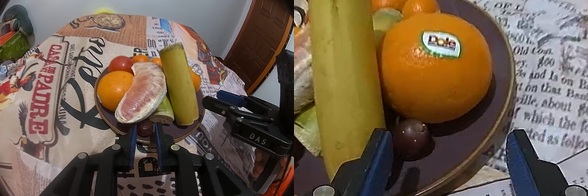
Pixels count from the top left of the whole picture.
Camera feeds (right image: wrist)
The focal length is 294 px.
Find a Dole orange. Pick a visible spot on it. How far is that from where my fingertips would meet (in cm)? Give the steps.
Where the fingertips would meet: pixel (449, 147), depth ≈ 12.9 cm
Dole orange: pixel (437, 75), depth ≈ 13.9 cm
Forward = object depth - fingertip depth = 13.9 - 12.9 = 1.0 cm
Right of the fingertips ≈ -0.6 cm
Down from the fingertips ≈ -3.2 cm
Straight-line distance = √(forward² + right² + down²) = √(1.0² + (-0.6)² + (-3.2)²) = 3.4 cm
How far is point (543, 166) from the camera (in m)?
0.090
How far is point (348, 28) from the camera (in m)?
0.127
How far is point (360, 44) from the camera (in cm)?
13.0
